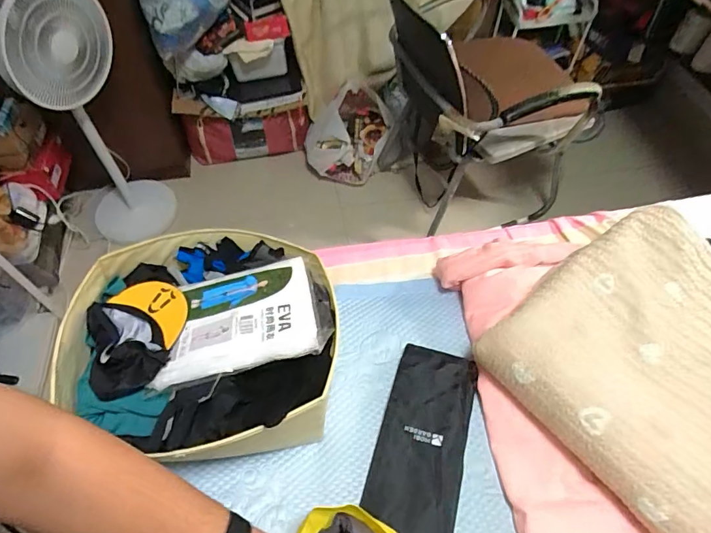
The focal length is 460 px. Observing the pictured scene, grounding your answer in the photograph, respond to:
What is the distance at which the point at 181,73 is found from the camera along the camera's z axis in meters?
1.63

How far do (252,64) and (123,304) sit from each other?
1.25 meters

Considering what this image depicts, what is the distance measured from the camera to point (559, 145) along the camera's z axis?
4.626 feet

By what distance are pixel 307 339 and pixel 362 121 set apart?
4.571 ft

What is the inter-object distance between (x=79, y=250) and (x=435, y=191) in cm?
136.5

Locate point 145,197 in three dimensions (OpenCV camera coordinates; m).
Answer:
(-0.832, -0.272, 1.756)

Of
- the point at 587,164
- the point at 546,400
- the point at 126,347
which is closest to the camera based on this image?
the point at 126,347

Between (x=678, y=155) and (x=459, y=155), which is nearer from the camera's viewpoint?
(x=459, y=155)

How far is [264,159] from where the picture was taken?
78.66 inches

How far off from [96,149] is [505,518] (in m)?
1.62

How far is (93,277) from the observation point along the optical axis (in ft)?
2.21

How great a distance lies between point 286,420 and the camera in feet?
1.93

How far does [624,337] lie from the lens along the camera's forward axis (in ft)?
2.39

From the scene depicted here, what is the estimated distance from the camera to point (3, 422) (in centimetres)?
31.2

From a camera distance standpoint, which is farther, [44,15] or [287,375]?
[44,15]

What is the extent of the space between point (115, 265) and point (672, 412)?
2.795ft

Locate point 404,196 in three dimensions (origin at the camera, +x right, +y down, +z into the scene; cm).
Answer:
(20.1, -29.0, 191.3)

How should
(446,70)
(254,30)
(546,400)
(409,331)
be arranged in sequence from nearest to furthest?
(546,400)
(409,331)
(446,70)
(254,30)

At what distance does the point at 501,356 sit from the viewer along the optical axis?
0.72 m

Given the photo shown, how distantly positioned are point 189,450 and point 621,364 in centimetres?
62.1

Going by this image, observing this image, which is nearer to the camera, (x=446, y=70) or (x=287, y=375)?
(x=287, y=375)

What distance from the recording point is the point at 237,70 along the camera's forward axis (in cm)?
166.2

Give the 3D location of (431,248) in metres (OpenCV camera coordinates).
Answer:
(0.165, -0.039, 1.005)
